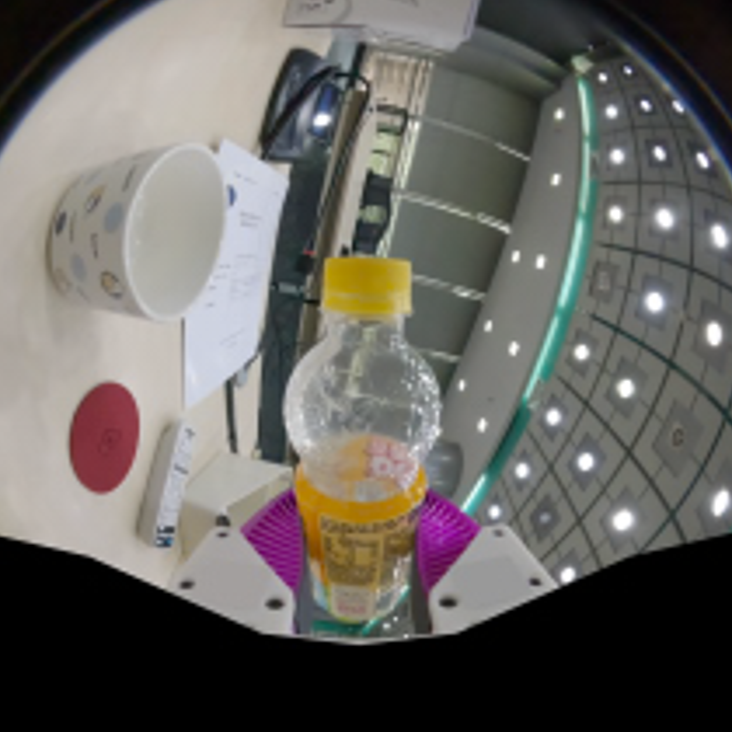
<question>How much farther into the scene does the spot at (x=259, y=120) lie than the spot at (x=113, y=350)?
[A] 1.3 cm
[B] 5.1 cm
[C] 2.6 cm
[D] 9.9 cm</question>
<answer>D</answer>
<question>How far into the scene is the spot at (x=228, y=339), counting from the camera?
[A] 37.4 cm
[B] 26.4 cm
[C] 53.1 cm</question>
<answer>A</answer>
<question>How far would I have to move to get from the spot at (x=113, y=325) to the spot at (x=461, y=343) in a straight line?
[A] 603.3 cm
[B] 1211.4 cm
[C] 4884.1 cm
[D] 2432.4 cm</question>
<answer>A</answer>
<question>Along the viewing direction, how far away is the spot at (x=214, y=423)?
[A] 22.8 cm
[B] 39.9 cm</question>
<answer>B</answer>
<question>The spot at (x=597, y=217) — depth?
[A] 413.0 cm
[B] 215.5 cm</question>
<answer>B</answer>
